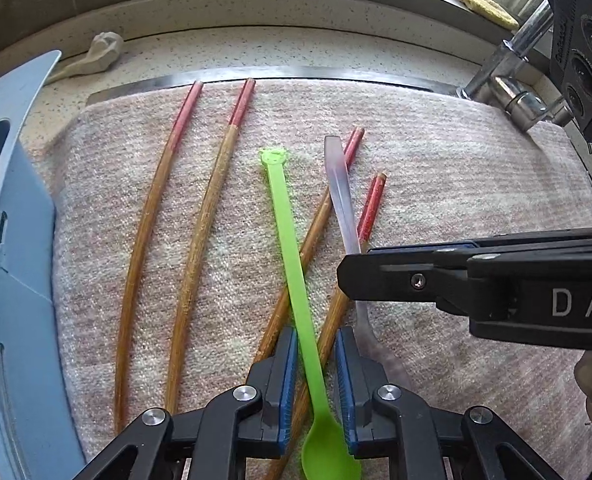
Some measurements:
In this image, the depth of pixel x=116, y=298 is roughly 116 mm.
The distance between the lens and pixel x=149, y=400 is 102 mm.
The z-distance from the camera to pixel x=516, y=188 is 199 mm.
